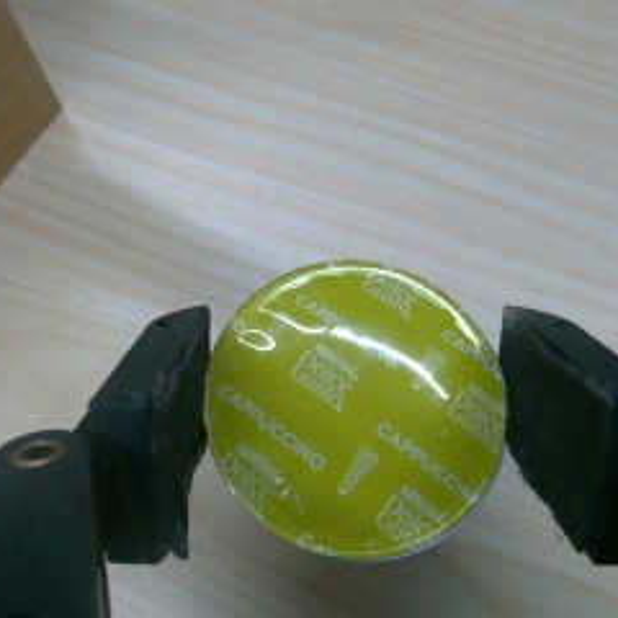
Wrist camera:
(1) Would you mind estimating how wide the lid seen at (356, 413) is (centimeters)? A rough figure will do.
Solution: 5 centimeters
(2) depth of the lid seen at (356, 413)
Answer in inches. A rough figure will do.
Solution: 3 inches
